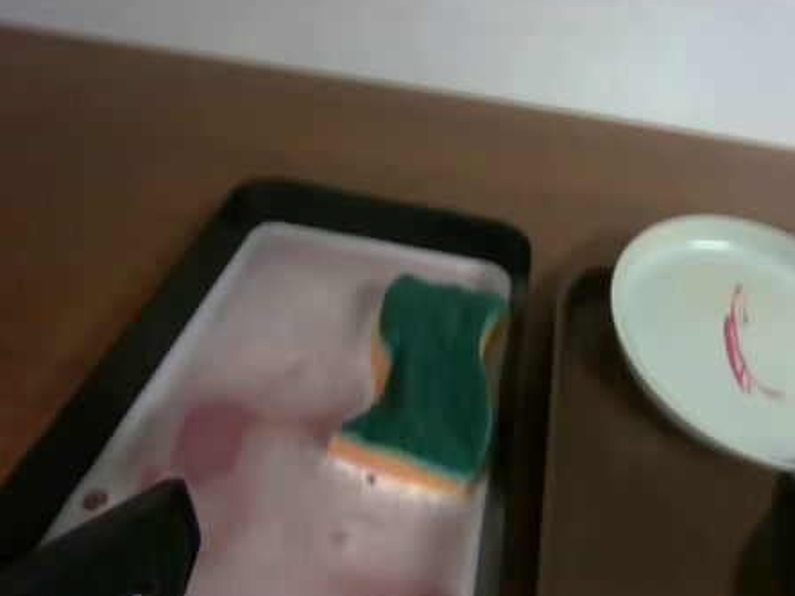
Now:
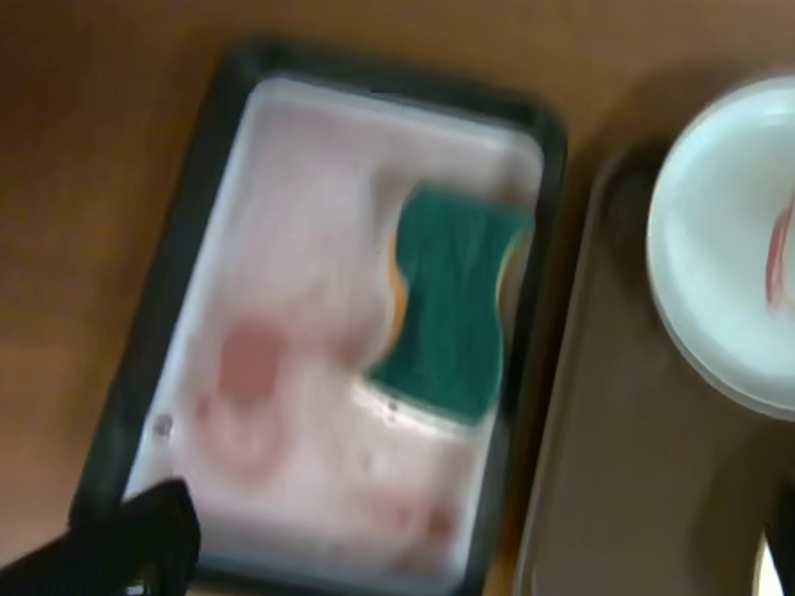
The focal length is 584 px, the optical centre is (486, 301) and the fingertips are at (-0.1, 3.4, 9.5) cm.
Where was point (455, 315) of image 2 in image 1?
[440, 372]
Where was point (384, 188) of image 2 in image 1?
[366, 297]
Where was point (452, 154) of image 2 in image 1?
[429, 272]
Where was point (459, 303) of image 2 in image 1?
[443, 363]
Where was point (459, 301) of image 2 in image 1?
[443, 361]
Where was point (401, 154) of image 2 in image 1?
[383, 274]
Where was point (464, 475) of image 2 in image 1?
[456, 552]
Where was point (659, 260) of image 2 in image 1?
[629, 340]
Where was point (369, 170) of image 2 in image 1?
[353, 285]
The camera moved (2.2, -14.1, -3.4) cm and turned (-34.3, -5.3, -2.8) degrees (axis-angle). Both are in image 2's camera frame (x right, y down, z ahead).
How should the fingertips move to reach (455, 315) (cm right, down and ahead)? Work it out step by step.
Same point in image 1: (440, 372)
Lens distortion: small
Without the rotation = (440, 372) rotated by (34.3, 5.3, 2.8) degrees = (499, -2)
Parallax in y = -2 - 315 = -317 px
Pixels from centre = -2 - 301 = -303 px
Depth = (focal length × move down - pixels from centre × move ahead) / parallax = (584 × (-14.1) - (-303) × (-3.4)) / (-317) = (-8234.4 - 1030.2) / (-317) = -9264.6 / (-317) = 29.2 cm
Right of the camera = (x - centre x) × depth / focal length = (455 - 486) × 29.2 / 584 = -1.5 cm
Down from the camera = (y - centre y) × depth / focal length = (315 - 301) × 29.2 / 584 = 0.7 cm
From the fingertips = (right, down, depth) - fingertips = (-1.5, 0.7, 29.2) - (-0.1, 3.4, 9.5) = (-1.4, -2.7, 19.7) cm
Would closing now pinch that exact spot? no
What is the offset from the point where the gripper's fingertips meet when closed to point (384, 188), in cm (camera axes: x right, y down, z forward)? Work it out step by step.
Same point in image 1: (366, 297)
Lens distortion: small
Without the rotation = (366, 297) rotated by (34.3, 5.3, 2.8) degrees = (414, -106)
Parallax in y = -106 - 188 = -294 px
Pixels from centre = -106 - 301 = -407 px
Depth = (focal length × move down - pixels from centre × move ahead) / parallax = (584 × (-14.1) - (-407) × (-3.4)) / (-294) = (-8234.4 - 1383.8) / (-294) = -9618.2 / (-294) = 32.7 cm
Right of the camera = (x - centre x) × depth / focal length = (384 - 486) × 32.7 / 584 = -5.7 cm
Down from the camera = (y - centre y) × depth / focal length = (188 - 301) × 32.7 / 584 = -6.3 cm
From the fingertips = (right, down, depth) - fingertips = (-5.7, -6.3, 32.7) - (-0.1, 3.4, 9.5) = (-5.6, -9.7, 23.2) cm
Would closing now pinch that exact spot? no
